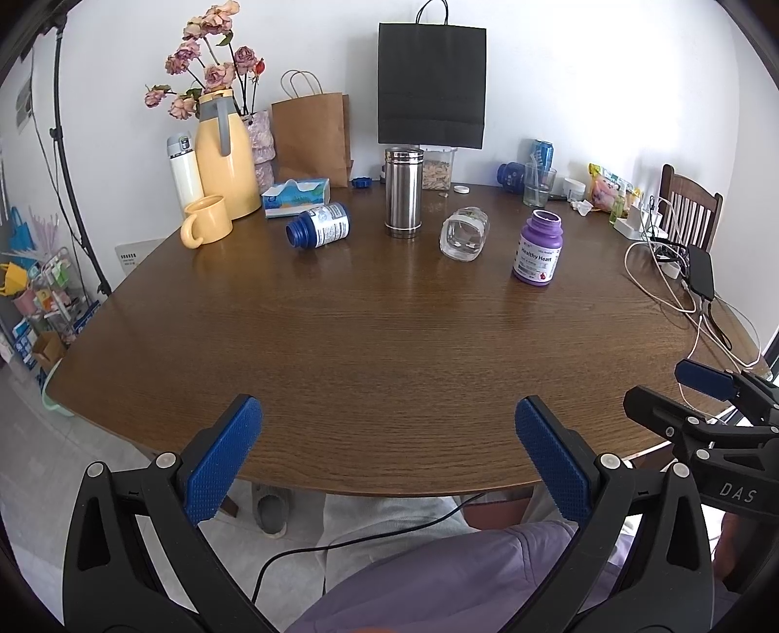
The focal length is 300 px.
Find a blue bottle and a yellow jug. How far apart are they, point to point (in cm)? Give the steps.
Blue bottle: at (319, 227), depth: about 43.9 cm
Yellow jug: at (225, 156), depth: about 50.3 cm
Gap across the image: about 30.5 cm
Depth gap = 50.3 - 43.9 = 6.4 cm
Straight-line distance = sqrt(gap across the image^2 + depth gap^2) = sqrt(30.5^2 + 6.4^2) = 31.2 cm
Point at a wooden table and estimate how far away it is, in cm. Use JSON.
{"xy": [380, 341], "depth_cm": 31.3}
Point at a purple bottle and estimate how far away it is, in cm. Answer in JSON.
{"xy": [538, 250], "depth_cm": 35.8}
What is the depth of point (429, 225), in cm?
54.4
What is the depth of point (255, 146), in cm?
63.9
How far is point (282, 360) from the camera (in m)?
0.292
